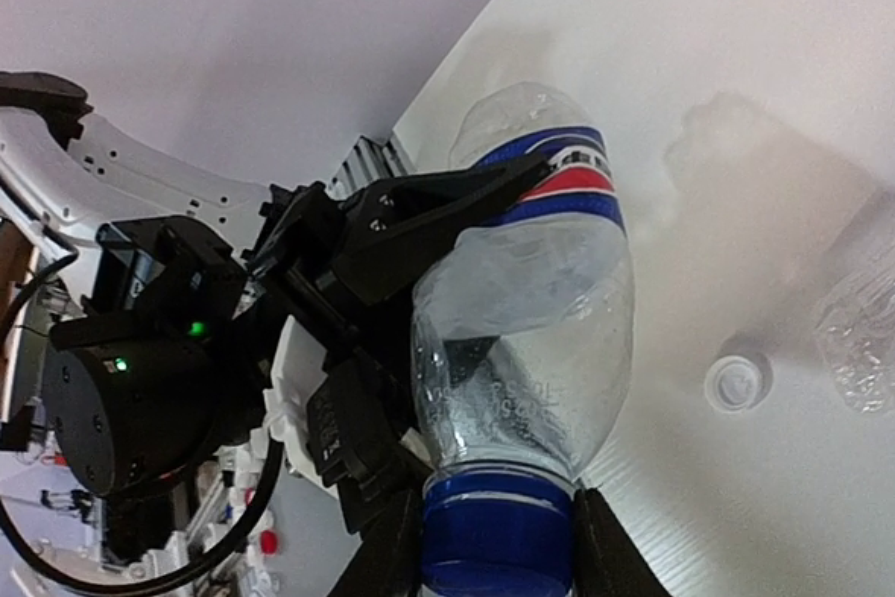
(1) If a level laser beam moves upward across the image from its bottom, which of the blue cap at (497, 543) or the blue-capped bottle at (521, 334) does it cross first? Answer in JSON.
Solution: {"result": "the blue cap"}
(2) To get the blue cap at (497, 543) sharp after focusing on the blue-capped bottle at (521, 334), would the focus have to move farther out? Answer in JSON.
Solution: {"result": "no"}
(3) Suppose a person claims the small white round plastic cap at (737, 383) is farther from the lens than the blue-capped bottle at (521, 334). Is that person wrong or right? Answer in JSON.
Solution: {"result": "right"}
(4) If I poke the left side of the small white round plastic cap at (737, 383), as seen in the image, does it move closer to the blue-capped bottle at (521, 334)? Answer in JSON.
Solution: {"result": "no"}
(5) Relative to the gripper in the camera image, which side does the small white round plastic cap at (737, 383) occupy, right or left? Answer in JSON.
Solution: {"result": "right"}
